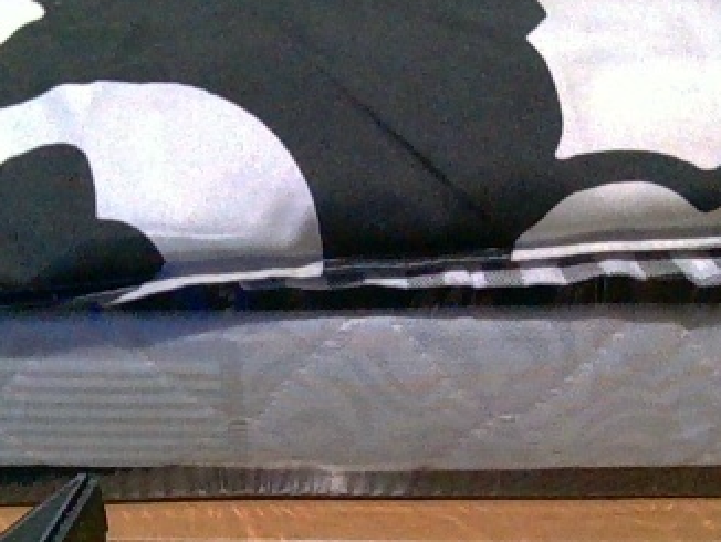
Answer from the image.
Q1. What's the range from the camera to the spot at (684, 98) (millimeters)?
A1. 236

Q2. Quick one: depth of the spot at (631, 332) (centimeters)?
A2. 23.1

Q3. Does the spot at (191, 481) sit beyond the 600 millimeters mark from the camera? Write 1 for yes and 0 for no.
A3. 0

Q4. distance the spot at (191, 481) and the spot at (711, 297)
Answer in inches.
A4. 5.9

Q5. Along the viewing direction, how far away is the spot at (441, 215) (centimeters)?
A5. 22.0

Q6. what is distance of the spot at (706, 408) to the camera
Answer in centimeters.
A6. 24.3

